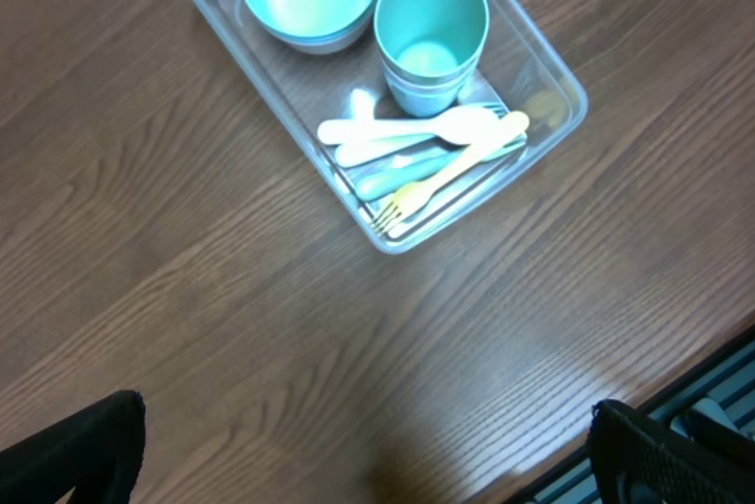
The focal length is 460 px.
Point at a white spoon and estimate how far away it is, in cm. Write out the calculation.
Position in the image: (462, 123)
Endpoints: (320, 125), (495, 125)
Size in the image = 495 - 320 = 175 px
True size ≈ 15.6 cm
Depth = focal length * true size / size in the image = 460 * 15.6 / 175 = 41.0 cm
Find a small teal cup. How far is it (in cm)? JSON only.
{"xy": [431, 32], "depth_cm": 37.1}
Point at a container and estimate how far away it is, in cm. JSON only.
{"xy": [316, 88], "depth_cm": 42.8}
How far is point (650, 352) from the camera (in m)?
0.409
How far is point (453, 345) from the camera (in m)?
0.420
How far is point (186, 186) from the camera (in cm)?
43.5
